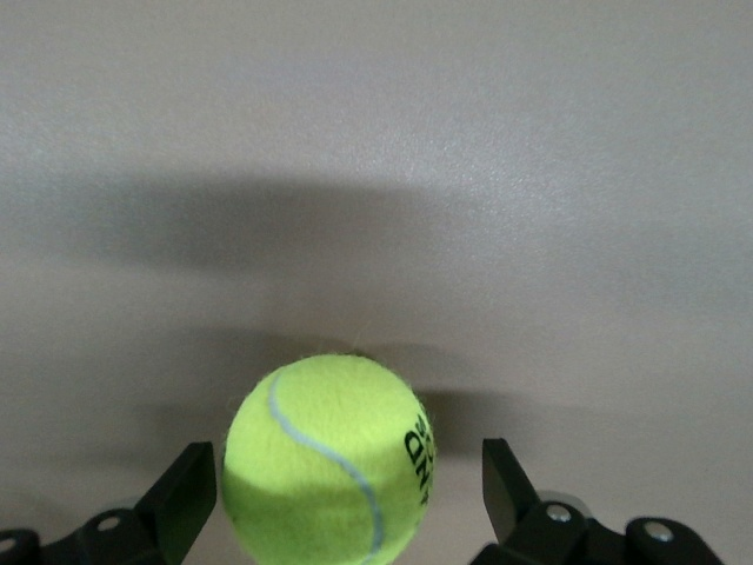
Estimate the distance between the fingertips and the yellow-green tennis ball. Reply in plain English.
Measured from the fingertips, the yellow-green tennis ball is 4.7 centimeters away.

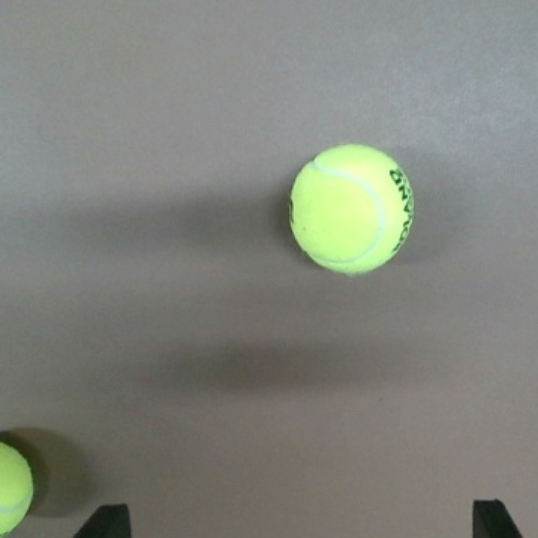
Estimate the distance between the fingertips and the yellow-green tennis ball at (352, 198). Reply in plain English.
Measured from the fingertips, the yellow-green tennis ball at (352, 198) is 16.6 centimeters away.

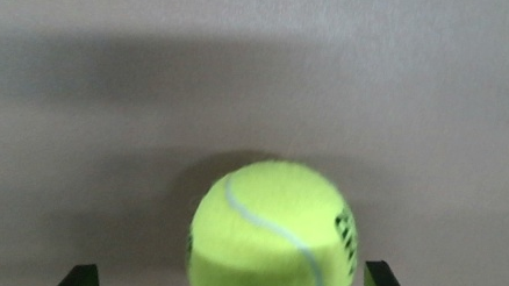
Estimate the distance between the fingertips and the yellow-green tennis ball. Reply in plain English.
Measured from the fingertips, the yellow-green tennis ball is 2.6 centimeters away.

